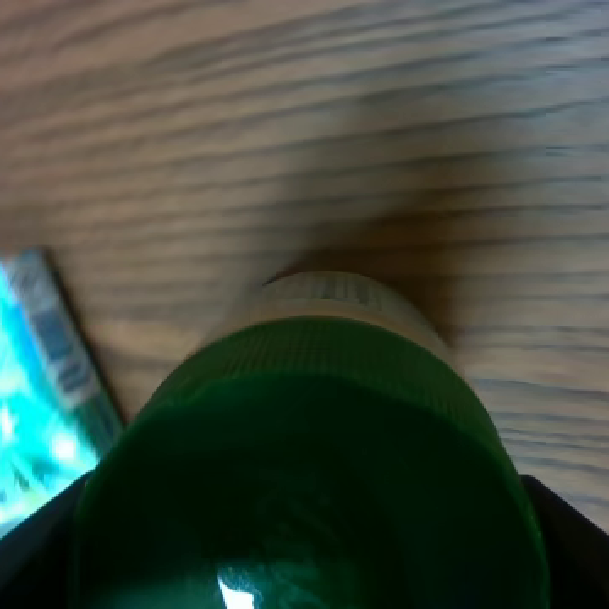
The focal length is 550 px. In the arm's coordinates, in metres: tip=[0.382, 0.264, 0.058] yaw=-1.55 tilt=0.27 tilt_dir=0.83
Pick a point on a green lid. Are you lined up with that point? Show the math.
Green lid: pixel (305, 484)
Spot straight below the gripper: (370, 369)
Gap right in the picture ≈ 0.003 m
Gap up in the picture ≈ 0.019 m (as if seen from straight overhead; perspective puts the point's pixel below the landing spot)
Picture right, in the arm's axes = (cos(yaw), sin(yaw)) = (cos(-1.55), sin(-1.55)) = (0.021, -1.000)
Picture up, in the arm's axes = (-sin(yaw), cos(yaw)) = (1.000, 0.021)
Move = gap right * picture right + gap up * picture up = 0.003 * (0.021, -1.000) + 0.019 * (1.000, 0.021) = (0.019, -0.003) m
New position = tip + move = (0.382, 0.264) + (0.019, -0.003) = (0.401, 0.261) m
Distance to move = sqrt(0.019^2 + (-0.003)^2) = 0.019 m
Lined up (within 0.02 m)? 0.019 < 0.02, so yes
